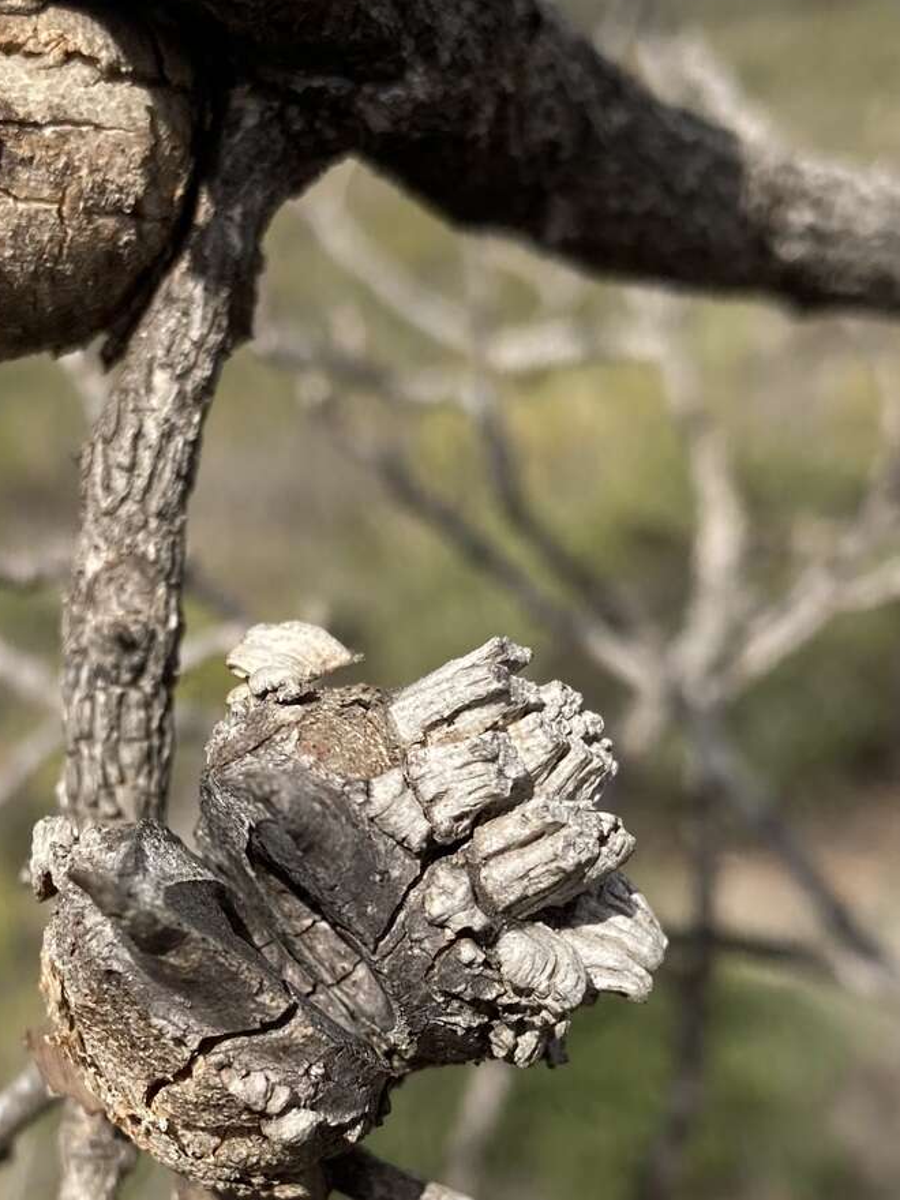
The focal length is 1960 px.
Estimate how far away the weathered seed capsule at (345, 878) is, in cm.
9.3
